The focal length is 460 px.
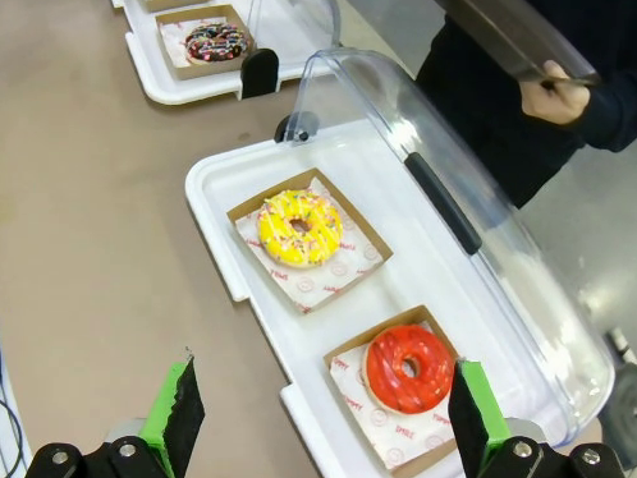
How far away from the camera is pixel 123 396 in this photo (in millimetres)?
405

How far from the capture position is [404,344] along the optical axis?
453 mm

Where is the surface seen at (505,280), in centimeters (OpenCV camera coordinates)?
(14.5, 3.2, 33.8)

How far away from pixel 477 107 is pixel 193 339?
59.3 centimetres

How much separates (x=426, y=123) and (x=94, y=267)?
377 mm

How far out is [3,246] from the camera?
17.70 inches

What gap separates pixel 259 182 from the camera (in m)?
0.546

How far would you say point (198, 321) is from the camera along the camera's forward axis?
46.1cm

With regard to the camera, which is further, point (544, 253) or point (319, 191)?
point (319, 191)

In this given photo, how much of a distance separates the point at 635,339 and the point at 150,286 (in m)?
1.975

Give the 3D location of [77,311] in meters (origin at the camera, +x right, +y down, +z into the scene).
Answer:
(-0.252, 0.075, 0.436)

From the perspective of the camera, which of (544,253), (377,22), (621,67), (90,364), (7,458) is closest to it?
(544,253)

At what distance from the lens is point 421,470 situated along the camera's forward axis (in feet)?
1.321

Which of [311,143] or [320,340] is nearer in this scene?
[320,340]

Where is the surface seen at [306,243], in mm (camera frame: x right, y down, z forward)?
(-13, 5, 497)

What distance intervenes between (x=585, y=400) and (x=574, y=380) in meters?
0.019

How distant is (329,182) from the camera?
54.4cm

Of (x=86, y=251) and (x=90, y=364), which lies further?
(x=86, y=251)

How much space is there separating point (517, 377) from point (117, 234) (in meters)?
0.492

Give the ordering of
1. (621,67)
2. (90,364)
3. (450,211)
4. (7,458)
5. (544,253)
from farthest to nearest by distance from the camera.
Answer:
1. (621,67)
2. (7,458)
3. (90,364)
4. (544,253)
5. (450,211)

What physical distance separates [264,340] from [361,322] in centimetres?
10.5

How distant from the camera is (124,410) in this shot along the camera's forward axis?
399mm

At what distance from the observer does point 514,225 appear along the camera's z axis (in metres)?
0.377
